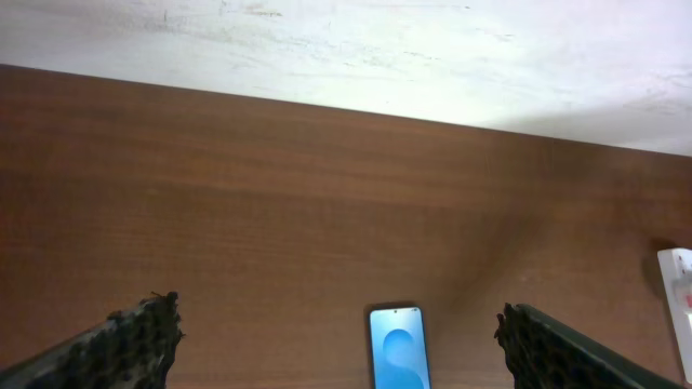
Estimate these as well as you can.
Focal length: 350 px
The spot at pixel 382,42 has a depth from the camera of 42 centimetres.
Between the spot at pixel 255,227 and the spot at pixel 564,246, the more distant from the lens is the spot at pixel 564,246.
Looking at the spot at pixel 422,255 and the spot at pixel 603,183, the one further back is the spot at pixel 603,183.
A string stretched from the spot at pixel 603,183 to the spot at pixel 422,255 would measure 39 centimetres.
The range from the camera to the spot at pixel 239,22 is 40 centimetres.
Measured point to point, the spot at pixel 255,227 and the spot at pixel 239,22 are 26 centimetres apart.
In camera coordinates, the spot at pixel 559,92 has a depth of 50 centimetres.
